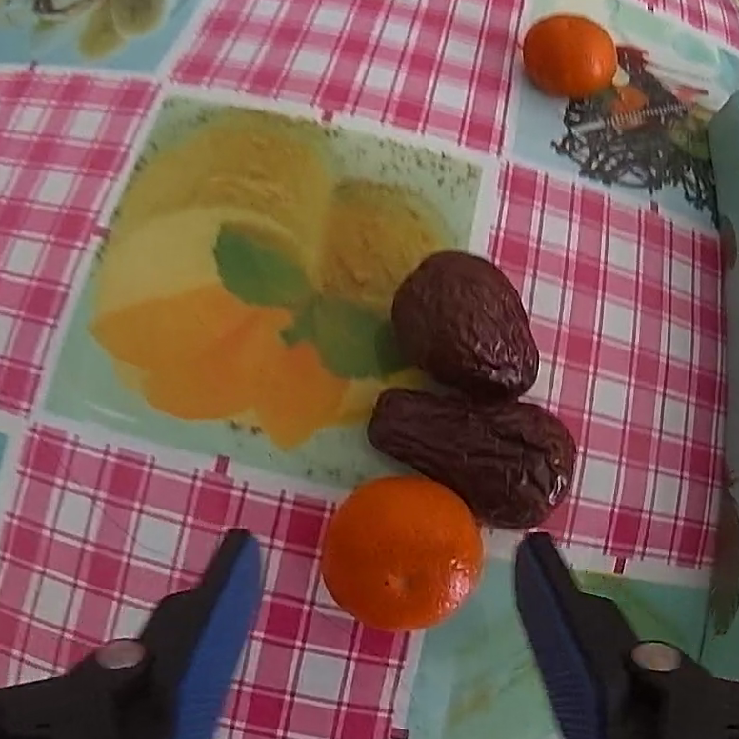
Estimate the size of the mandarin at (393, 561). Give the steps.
True span ≈ 3.8 cm
Edge pixels: (349, 614), (453, 491)
Apparent span = sqrt((453 - 349)^2 + (614 - 491)^2) = 161 px
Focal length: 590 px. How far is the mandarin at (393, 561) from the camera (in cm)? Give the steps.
Depth = focal length * true span / apparent span = 590 * 3.8 / 161 = 13.9 cm
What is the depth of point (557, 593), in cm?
9.1
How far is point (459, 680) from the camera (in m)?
0.151
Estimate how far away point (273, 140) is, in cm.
18.0
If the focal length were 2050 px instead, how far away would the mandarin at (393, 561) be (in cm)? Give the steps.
Depth = focal length * true span / apparent span = 2050 * 3.8 / 161 = 48.4 cm
